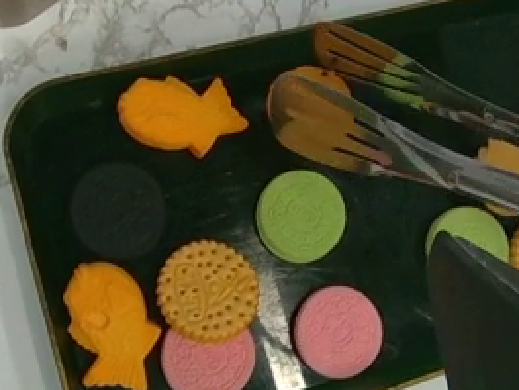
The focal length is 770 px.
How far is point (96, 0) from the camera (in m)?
0.39
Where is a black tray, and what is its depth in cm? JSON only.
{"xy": [510, 44], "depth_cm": 43.0}
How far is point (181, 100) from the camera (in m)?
0.37
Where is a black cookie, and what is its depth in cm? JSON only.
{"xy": [118, 200], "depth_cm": 35.7}
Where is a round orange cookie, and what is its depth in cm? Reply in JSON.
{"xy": [206, 283], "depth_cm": 35.6}
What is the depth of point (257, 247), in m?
0.38
